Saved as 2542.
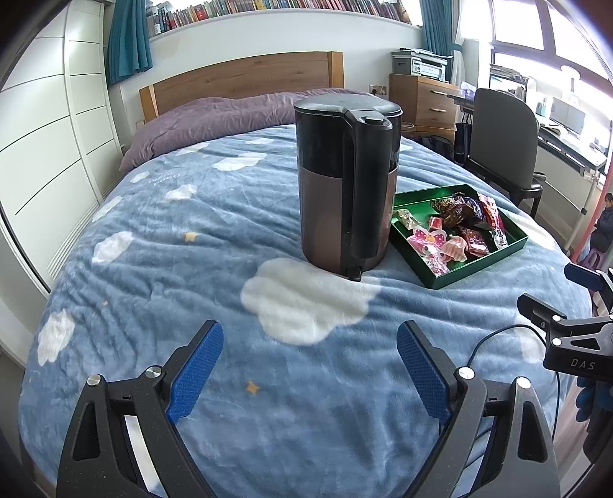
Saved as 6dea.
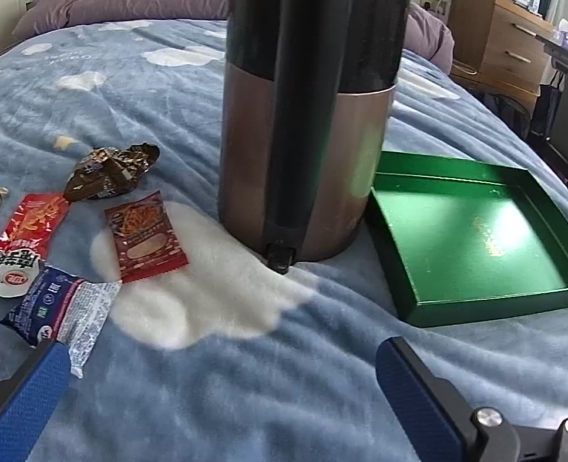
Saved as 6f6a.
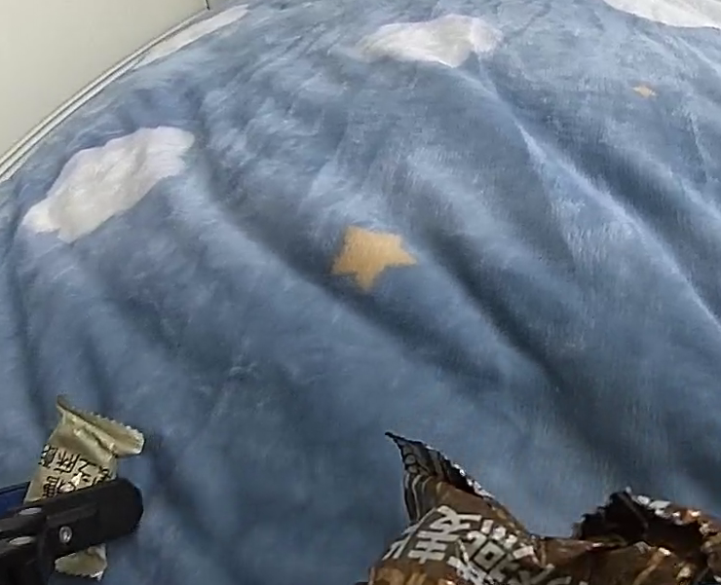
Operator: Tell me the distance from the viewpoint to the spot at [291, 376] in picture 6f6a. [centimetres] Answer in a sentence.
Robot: The spot at [291, 376] in picture 6f6a sits about 20.5 cm away.
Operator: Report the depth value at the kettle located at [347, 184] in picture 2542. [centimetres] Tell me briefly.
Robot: Looks like 24.4 cm.
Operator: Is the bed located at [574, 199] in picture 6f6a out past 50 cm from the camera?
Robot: nope
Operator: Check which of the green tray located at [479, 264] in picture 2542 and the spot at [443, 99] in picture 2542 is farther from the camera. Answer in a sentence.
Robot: The spot at [443, 99] in picture 2542 is the farther one.
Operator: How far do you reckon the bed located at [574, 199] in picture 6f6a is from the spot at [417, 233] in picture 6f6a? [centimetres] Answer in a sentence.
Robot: They're about 6.5 cm apart.
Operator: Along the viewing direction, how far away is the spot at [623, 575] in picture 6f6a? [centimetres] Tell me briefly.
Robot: 8.3 cm.
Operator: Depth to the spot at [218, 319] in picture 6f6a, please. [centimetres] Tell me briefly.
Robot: Depth: 23.9 cm.
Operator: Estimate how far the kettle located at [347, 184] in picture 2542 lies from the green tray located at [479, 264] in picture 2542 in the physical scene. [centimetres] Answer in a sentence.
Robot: The distance is about 26.0 cm.
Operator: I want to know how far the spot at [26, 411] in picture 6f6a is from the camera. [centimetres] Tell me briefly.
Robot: About 24.5 cm.
